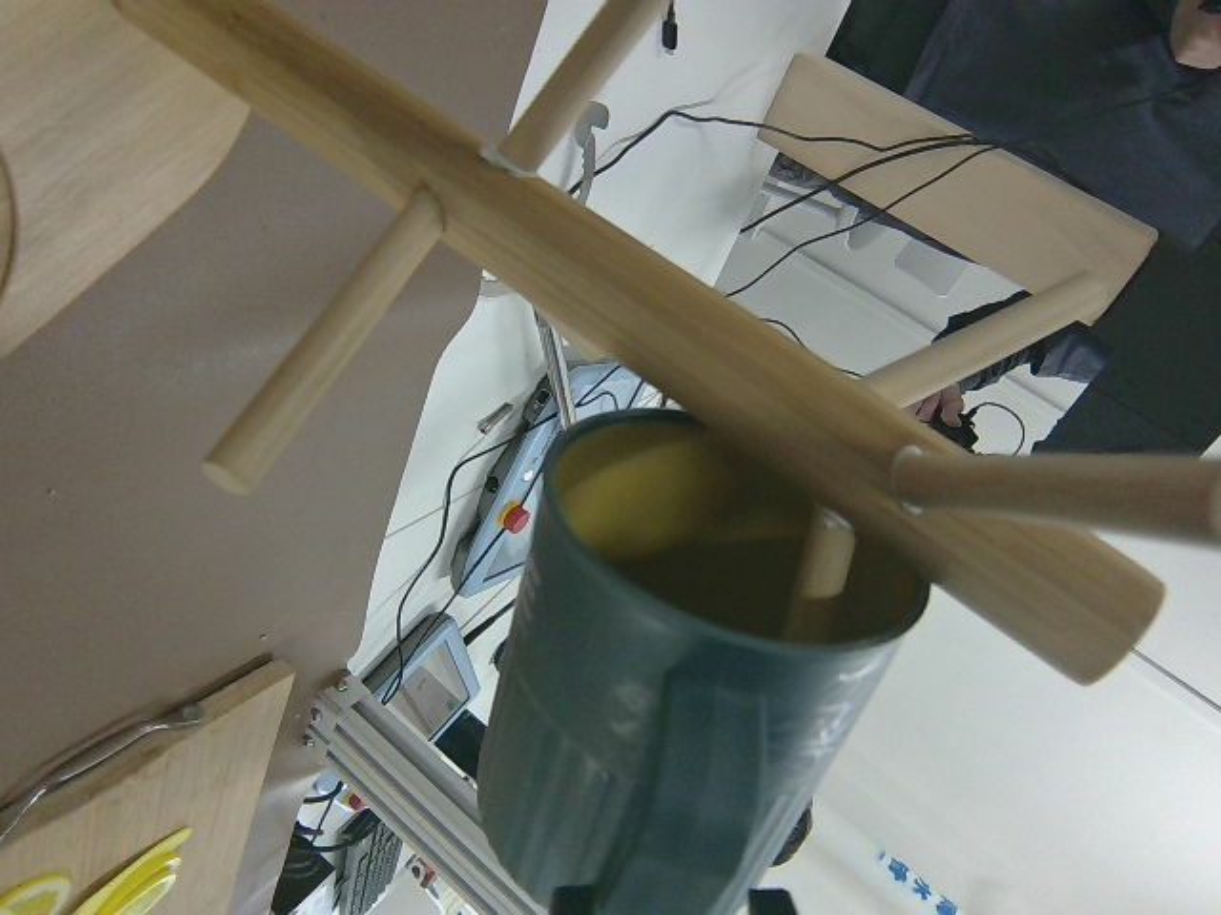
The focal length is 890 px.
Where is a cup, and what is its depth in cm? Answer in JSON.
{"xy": [662, 738], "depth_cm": 14.5}
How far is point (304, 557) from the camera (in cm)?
50.2
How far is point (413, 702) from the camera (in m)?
1.069
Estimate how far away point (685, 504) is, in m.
0.198
